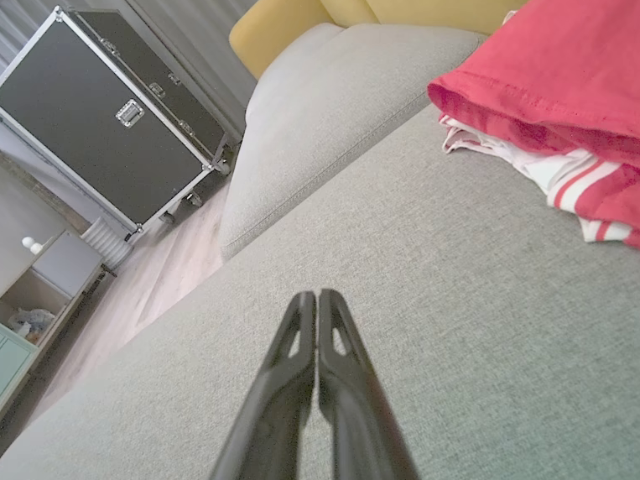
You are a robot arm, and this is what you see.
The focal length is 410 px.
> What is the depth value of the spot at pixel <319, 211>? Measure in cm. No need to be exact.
It's about 39 centimeters away.
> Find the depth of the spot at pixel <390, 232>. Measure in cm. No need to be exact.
28 centimeters, roughly.
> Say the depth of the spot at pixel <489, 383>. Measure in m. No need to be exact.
I'd say 0.17 meters.
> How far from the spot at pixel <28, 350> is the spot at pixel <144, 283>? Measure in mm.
Around 698 millimeters.
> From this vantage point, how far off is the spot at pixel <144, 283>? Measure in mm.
It's about 2334 millimeters away.
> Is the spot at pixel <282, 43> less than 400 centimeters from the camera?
yes
